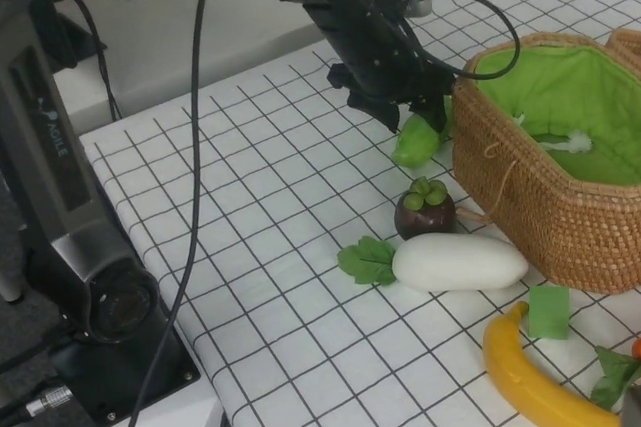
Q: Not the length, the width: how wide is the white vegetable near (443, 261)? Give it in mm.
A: I'd estimate 53 mm.
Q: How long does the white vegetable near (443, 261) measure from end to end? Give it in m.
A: Probably 0.128 m.
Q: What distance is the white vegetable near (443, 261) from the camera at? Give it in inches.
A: Depth: 25.6 in.
